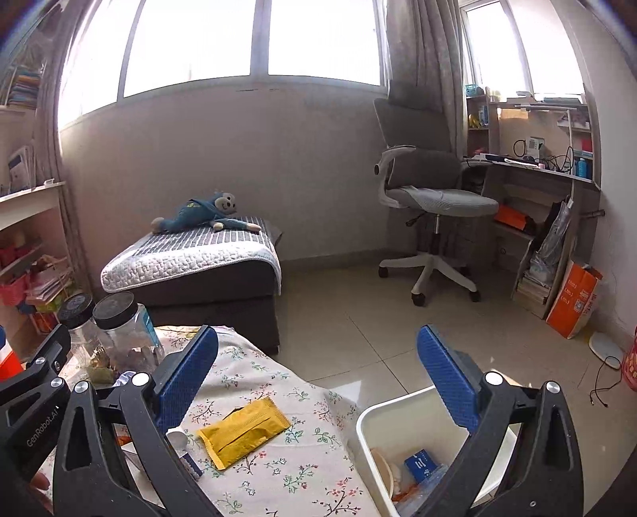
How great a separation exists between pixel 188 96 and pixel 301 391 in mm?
1286

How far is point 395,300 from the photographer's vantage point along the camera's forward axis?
3.558ft

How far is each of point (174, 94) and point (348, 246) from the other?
1283mm

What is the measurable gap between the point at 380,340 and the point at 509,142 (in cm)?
152.2

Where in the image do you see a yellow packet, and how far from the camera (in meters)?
(243,432), 0.260 meters

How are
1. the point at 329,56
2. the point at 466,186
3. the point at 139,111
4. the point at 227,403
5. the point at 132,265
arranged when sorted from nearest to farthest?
the point at 227,403 → the point at 132,265 → the point at 139,111 → the point at 329,56 → the point at 466,186

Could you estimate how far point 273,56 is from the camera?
941 millimetres

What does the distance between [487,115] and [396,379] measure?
1.70m

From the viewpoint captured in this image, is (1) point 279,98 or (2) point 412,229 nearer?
(1) point 279,98

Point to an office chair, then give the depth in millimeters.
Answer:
(430, 207), 866 millimeters

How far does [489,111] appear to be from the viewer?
44.33 inches

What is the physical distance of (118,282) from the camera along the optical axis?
0.53 m

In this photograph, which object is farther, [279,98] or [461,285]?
[461,285]

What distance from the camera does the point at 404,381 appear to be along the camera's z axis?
0.65 metres

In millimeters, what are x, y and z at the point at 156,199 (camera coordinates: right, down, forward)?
(-807, -302, 1002)

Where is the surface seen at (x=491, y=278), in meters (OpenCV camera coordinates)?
(1.043, 0.111, 1.220)

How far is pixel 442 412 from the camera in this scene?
35.1 centimetres

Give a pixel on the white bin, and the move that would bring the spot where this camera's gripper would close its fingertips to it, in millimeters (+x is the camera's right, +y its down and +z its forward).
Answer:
[398, 414], offset (129, 215, 200)

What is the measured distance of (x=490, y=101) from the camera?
107.2 centimetres

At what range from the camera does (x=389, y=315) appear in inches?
38.60
